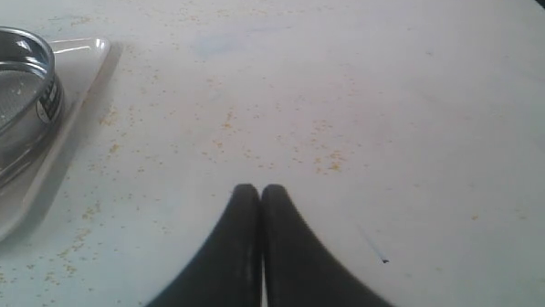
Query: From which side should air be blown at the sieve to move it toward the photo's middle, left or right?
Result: Left
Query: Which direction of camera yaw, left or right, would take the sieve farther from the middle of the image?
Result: Right
